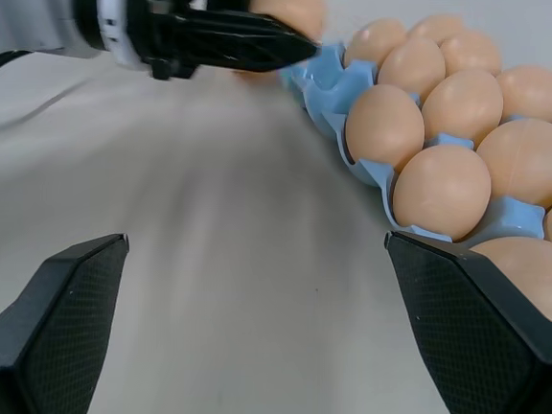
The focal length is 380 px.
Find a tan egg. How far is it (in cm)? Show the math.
Location: (442, 190)
Edges: (431, 231), (455, 145)
Size in pixels = √((455 − 431)² + (231 − 145)²) = 89 px
Real size ≈ 4.2 cm
Depth = focal length × real size ÷ size in pixels = 380 × 4.2 ÷ 89 = 17.9 cm
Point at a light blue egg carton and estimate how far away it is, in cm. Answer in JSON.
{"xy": [325, 87], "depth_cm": 26.1}
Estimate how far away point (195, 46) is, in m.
0.191
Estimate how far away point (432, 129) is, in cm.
21.0
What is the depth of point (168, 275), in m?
0.199
